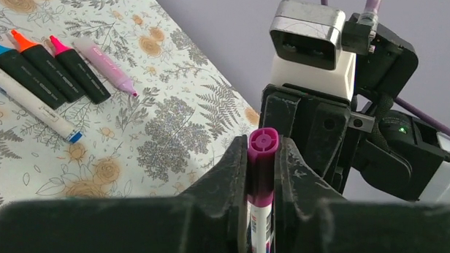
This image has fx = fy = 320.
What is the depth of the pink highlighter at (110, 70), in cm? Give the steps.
True size ≈ 10.4 cm
Endpoints: (78, 38), (136, 96)
Apparent size = √((136 − 78)² + (96 − 38)²) = 82 px
Depth = focal length × true size ÷ apparent size = 320 × 10.4 ÷ 82 = 40.6 cm
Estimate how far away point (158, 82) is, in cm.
49.6
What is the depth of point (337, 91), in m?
0.216
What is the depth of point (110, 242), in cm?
3.1
